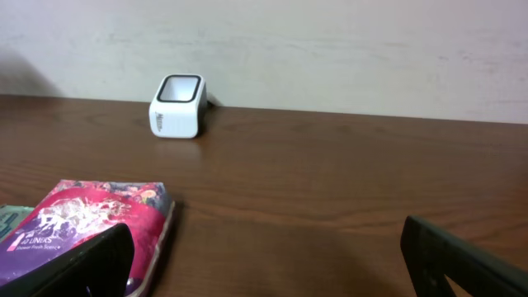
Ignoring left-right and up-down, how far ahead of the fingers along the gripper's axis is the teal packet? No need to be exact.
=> 0.15 m
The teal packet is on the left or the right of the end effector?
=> Left
